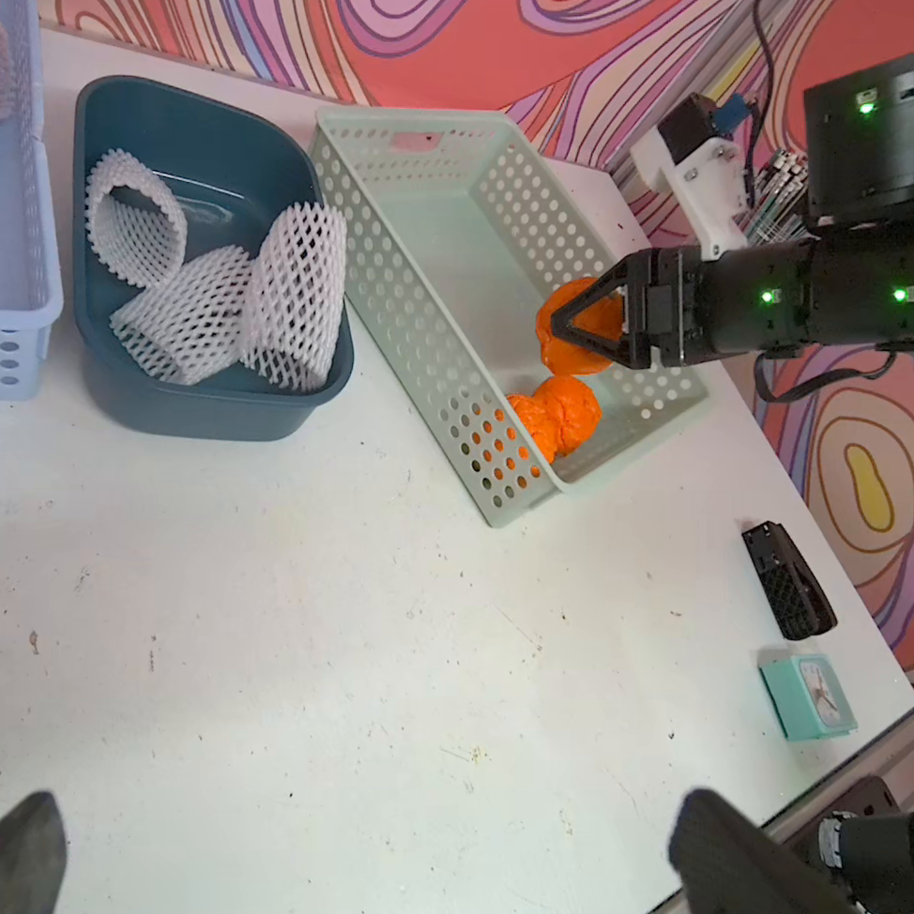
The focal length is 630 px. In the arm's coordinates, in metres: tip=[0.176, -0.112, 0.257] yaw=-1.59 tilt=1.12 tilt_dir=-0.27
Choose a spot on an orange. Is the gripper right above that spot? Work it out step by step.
Orange: at (568, 358)
Going straight down, the gripper lands at: (112, 887)
Gap right in the picture ~ 0.241 m
Gap up in the picture ~ 0.314 m
Picture right, in the arm's axes = (cos(yaw), sin(yaw)) = (cos(-1.59), sin(-1.59)) = (-0.019, -1.000)
Picture up, in the arm's axes = (-sin(yaw), cos(yaw)) = (1.000, -0.019)
Move = gap right * picture right + gap up * picture up = 0.241 * (-0.019, -1.000) + 0.314 * (1.000, -0.019) = (0.309, -0.247) m
Target = tip + move = (0.176, -0.112) + (0.309, -0.247) = (0.485, -0.359) m
Length of the move = sqrt(0.309**2 + (-0.247)**2) = 0.396 m
Lined up (within 0.02 m)? 0.396 >= 0.02, so no
